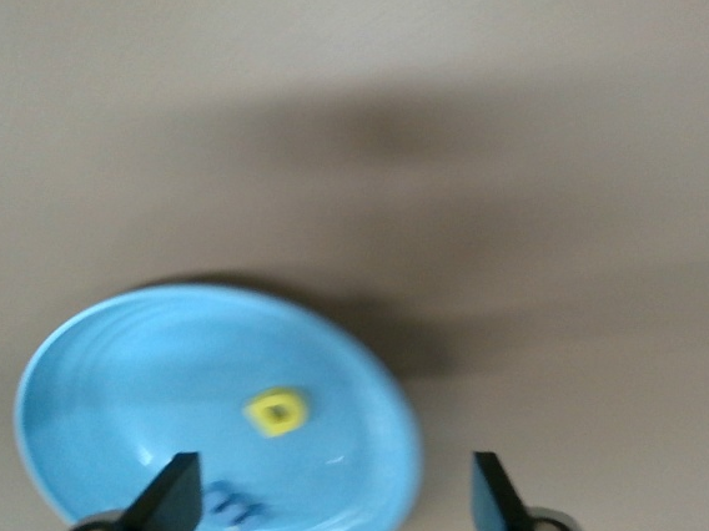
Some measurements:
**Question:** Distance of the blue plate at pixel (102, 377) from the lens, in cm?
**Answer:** 23.9

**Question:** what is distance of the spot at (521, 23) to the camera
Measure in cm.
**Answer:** 17.7

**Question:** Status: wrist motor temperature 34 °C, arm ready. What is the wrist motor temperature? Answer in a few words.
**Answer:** 34 °C

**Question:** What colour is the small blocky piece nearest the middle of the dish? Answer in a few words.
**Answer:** Yellow

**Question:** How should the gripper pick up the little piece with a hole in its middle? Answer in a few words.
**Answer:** Pinch it gently by its sides

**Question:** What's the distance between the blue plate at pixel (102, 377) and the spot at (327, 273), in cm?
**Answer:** 12.5

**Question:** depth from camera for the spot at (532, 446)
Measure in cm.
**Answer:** 25.6

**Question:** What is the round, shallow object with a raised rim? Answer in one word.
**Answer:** Plate

